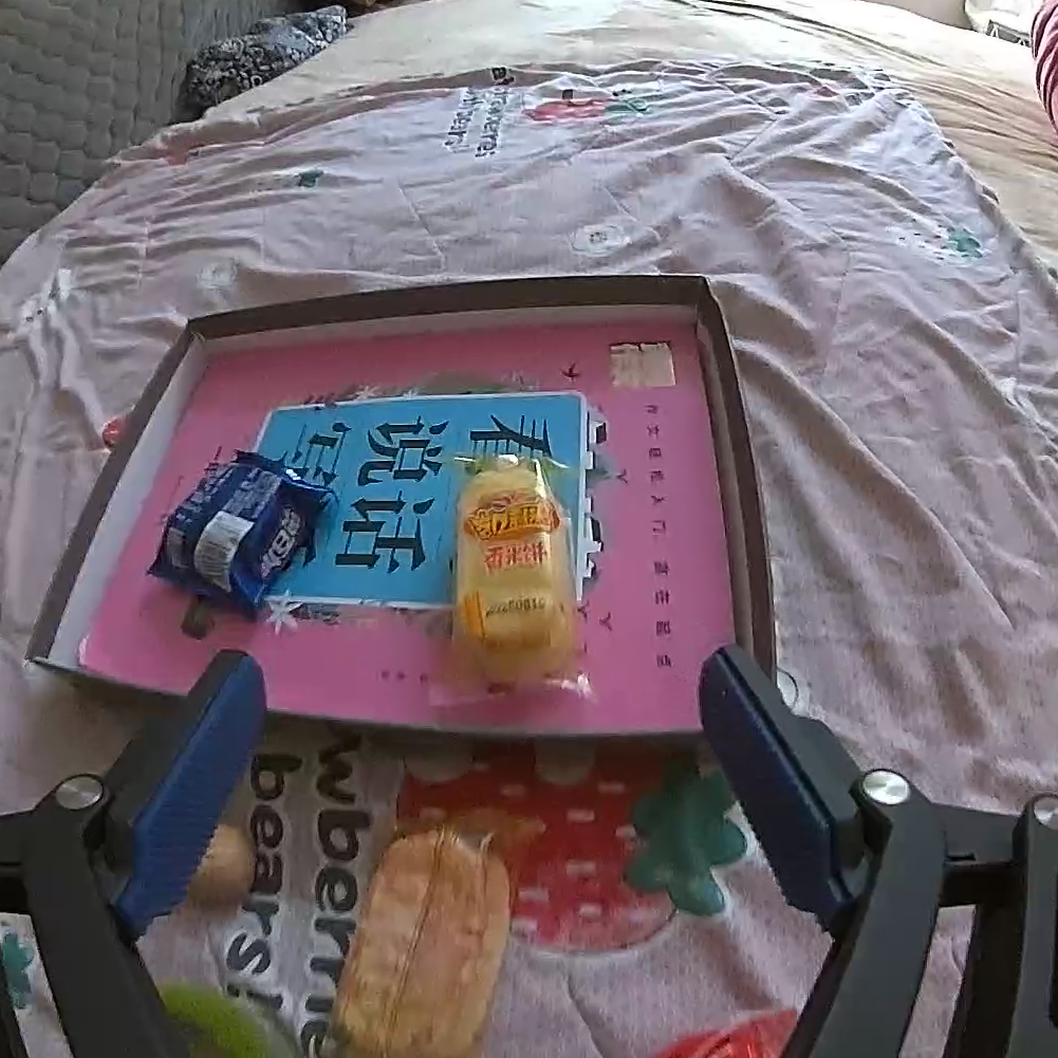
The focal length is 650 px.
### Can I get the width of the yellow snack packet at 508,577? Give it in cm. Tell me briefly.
roughly 4.2 cm

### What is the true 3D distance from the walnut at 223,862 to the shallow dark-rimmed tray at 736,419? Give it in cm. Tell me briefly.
Roughly 26.1 cm in a straight line.

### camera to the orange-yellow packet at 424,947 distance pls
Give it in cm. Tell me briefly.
Estimated at 15.0 cm.

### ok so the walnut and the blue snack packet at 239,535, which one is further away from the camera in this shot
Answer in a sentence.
The blue snack packet is the farther one.

